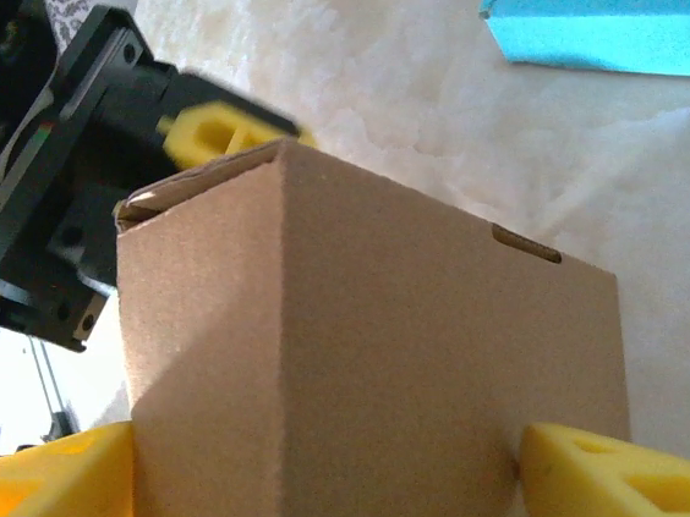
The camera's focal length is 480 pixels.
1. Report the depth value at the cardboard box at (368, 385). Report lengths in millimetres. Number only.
73
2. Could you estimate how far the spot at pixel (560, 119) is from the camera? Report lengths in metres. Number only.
0.190
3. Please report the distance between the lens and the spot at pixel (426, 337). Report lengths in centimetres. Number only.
8.3
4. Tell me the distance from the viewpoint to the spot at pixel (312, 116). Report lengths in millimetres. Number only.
298
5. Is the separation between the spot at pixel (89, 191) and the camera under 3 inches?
no
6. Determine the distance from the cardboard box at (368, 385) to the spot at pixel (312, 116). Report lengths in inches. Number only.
9.9
